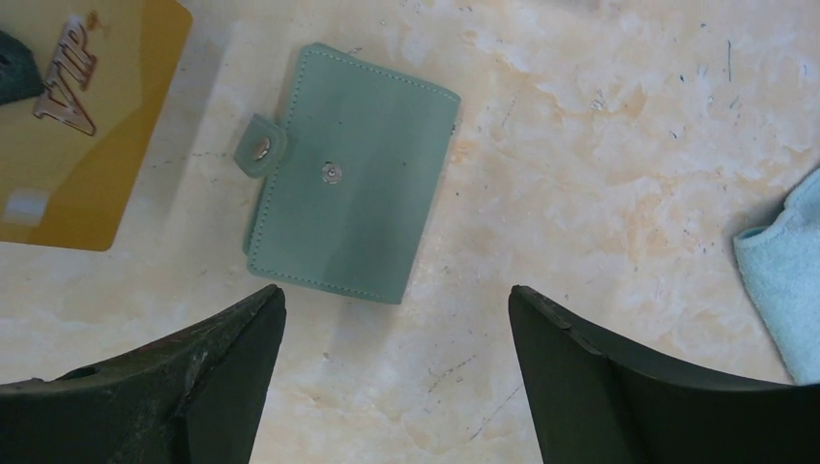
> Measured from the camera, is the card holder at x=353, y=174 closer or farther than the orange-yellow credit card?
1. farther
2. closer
1.
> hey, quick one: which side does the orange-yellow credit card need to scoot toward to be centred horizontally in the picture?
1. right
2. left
1.
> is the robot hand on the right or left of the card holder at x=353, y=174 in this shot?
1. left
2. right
2.
